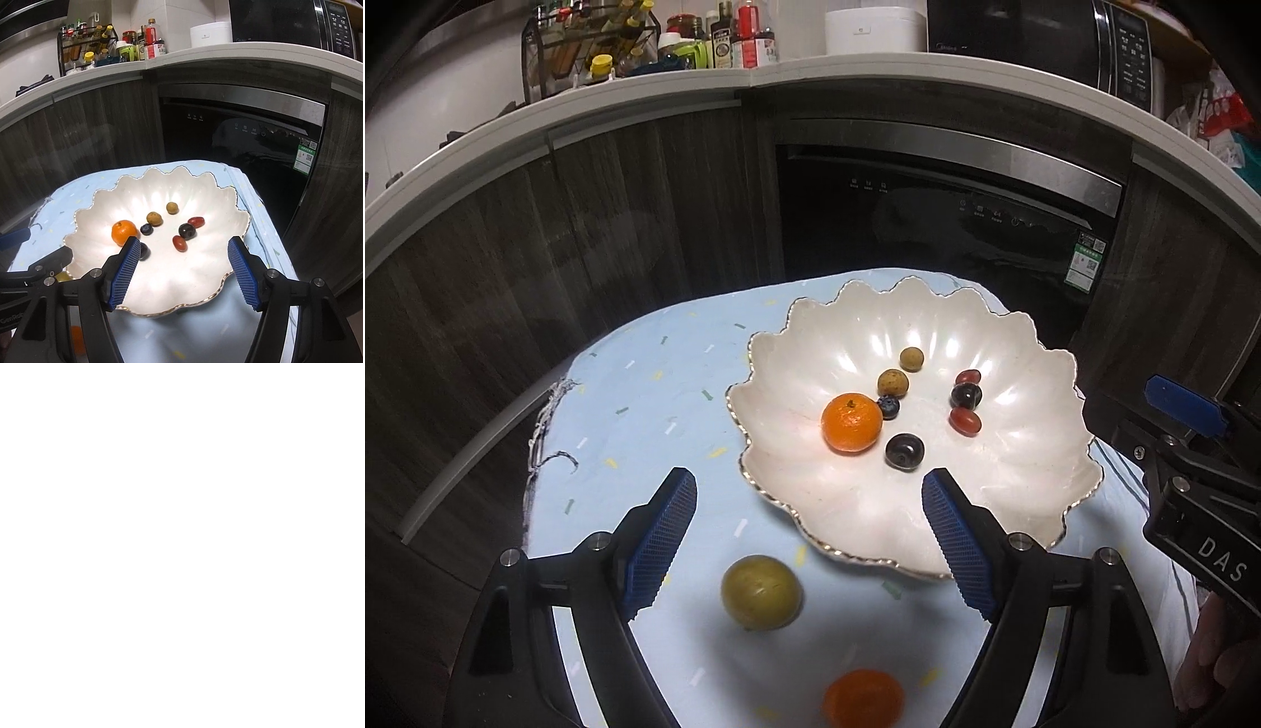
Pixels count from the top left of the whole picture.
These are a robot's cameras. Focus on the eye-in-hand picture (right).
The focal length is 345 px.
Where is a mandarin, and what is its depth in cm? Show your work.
Location: (852, 421)
Endpoints: (820, 423), (882, 423)
Size in pixels = 882 − 820 = 62 px
Real size ≈ 4.7 cm
Distance from the camera = focal length × real size / size in pixels = 345 × 4.7 / 62 = 26.2 cm
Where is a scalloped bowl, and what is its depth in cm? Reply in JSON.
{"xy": [1026, 505], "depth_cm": 20.2}
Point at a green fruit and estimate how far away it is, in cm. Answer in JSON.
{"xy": [762, 592], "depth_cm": 16.2}
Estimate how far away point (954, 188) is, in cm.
42.2
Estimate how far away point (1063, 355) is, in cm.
24.3
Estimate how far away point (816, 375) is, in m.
0.313
